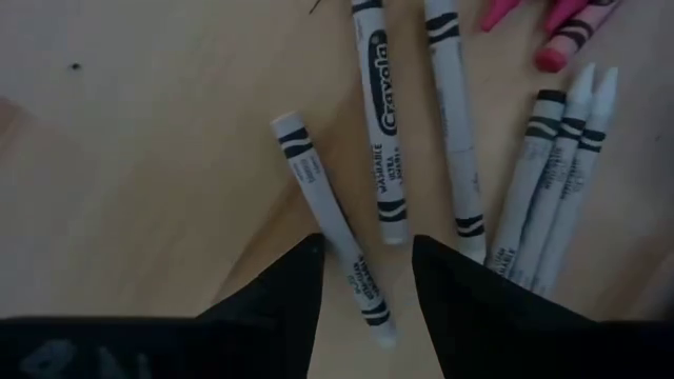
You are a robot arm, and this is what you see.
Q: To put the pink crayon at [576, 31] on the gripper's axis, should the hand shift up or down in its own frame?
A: It's up in the gripper's frame.
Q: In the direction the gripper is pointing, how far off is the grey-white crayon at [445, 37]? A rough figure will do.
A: 1 centimetre from the fingertips.
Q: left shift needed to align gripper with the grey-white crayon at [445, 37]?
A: Nope
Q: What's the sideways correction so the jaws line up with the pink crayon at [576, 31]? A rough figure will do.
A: Should be 6 centimetres right.
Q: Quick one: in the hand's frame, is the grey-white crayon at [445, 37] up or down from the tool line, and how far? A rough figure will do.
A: The gripper should go 6 centimetres up.
